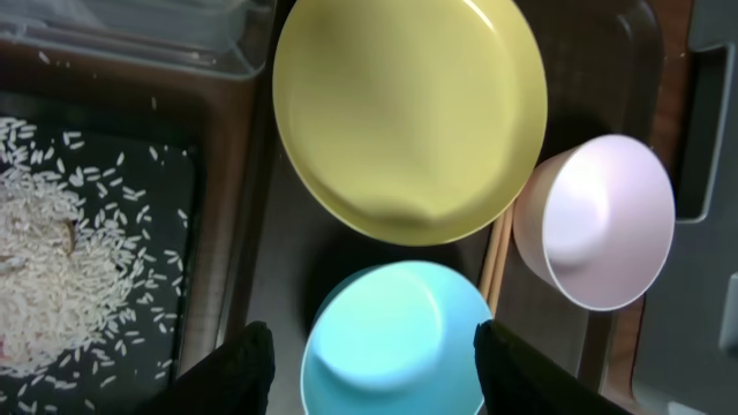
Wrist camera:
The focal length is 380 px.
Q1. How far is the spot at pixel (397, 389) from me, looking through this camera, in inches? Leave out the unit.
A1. 10.2

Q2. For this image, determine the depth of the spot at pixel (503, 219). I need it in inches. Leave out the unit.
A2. 11.0

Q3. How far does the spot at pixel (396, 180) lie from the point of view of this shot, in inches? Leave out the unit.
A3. 9.9

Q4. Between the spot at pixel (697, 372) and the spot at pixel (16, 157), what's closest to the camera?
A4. spot at pixel (16, 157)

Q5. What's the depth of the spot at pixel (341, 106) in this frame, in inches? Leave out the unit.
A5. 9.3

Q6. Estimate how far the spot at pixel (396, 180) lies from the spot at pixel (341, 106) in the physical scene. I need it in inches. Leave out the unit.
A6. 2.3

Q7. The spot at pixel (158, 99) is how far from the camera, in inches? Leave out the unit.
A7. 8.2

